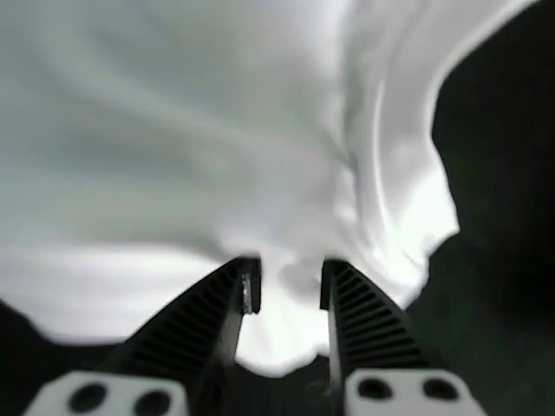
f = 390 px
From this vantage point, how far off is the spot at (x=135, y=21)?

I'd say 116 mm.

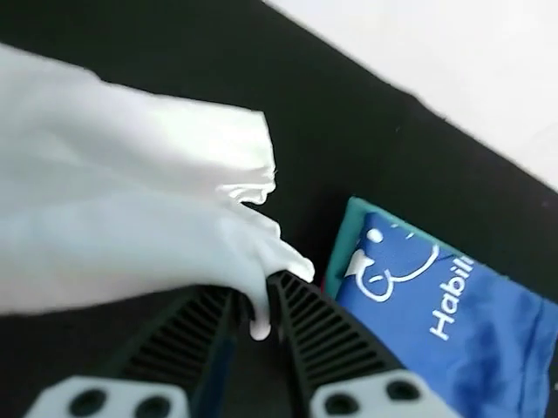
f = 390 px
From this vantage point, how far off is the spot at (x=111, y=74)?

I'd say 335 mm.

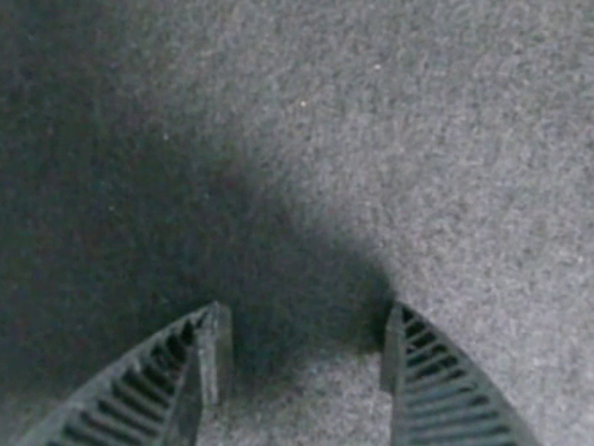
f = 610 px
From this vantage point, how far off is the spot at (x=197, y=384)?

I'd say 110 mm.

